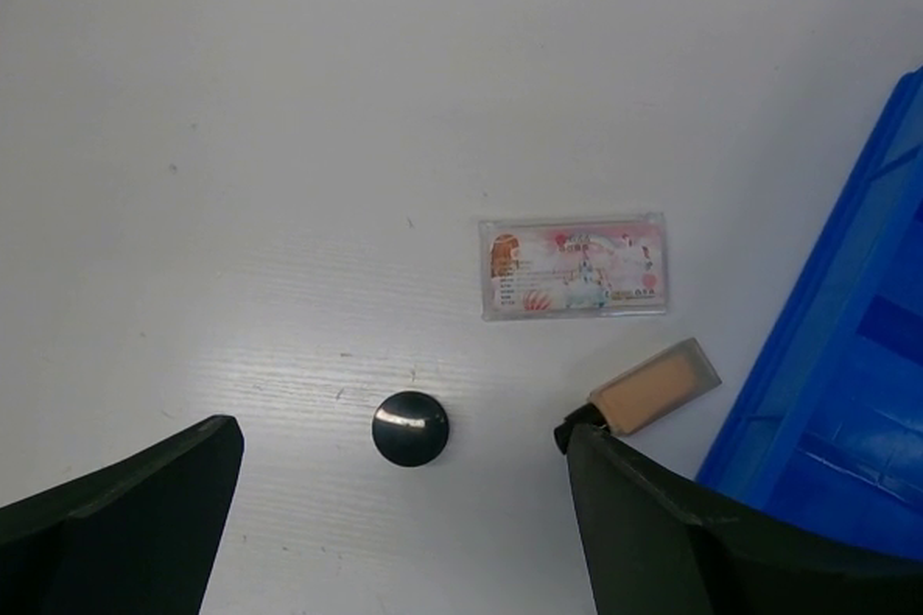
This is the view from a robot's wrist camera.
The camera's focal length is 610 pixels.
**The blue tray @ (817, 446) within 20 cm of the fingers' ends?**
nope

